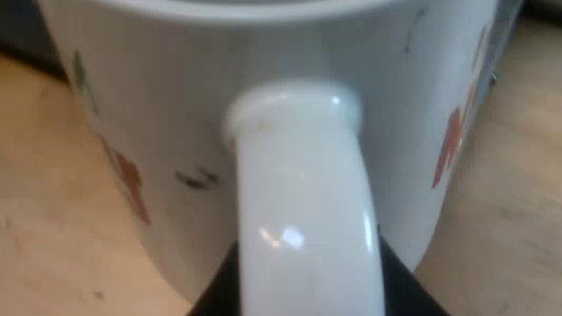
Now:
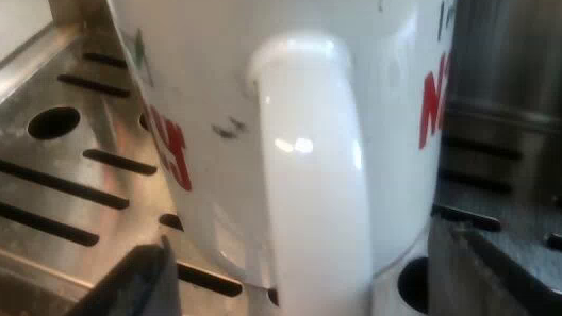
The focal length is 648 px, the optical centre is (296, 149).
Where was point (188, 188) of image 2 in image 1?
moved
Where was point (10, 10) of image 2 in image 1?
out of view
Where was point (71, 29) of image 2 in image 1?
out of view
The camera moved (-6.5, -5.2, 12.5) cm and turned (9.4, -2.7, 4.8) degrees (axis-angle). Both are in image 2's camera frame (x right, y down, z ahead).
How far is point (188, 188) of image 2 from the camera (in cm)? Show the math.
In image 1: it moved, so can't triangulate
Depth by eye ≈ 16.5 cm
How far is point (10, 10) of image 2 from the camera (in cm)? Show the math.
In image 1: out of view, so can't triangulate
Depth by eye ≈ 31.8 cm
